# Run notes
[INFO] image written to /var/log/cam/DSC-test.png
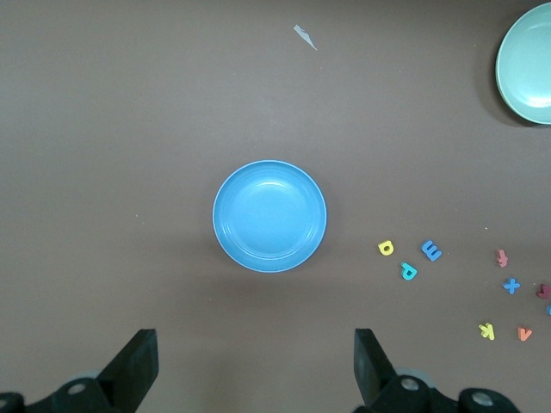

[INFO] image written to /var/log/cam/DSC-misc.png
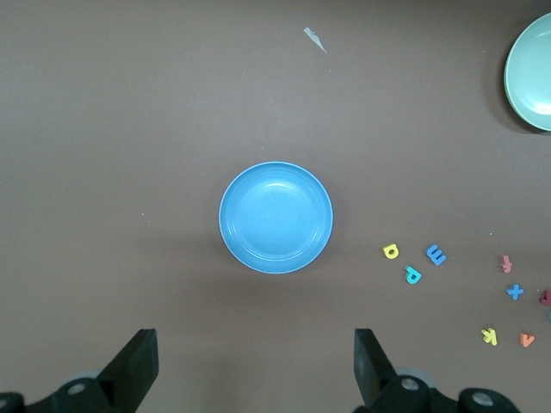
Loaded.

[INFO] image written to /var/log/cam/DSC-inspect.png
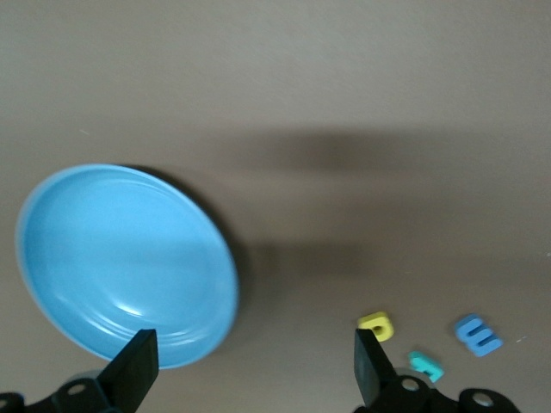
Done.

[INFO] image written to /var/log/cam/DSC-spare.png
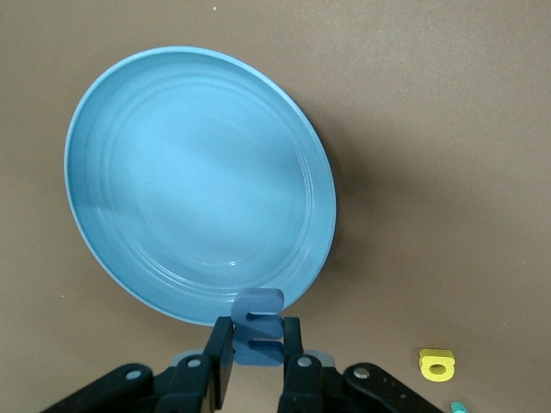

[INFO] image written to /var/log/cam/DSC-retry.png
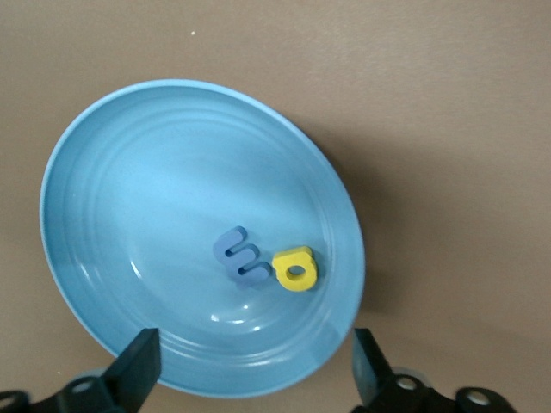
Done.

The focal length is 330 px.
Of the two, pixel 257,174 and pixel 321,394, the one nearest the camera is pixel 257,174.
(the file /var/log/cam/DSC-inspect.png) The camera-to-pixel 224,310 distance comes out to 289mm.
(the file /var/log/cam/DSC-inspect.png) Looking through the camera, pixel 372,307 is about 292mm away.
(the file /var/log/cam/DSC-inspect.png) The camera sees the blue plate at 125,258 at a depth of 305mm.
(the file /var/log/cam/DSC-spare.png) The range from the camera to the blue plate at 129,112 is 234mm.
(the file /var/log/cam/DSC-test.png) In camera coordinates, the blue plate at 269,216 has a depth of 601mm.
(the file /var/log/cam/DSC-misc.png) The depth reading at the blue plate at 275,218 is 601mm.
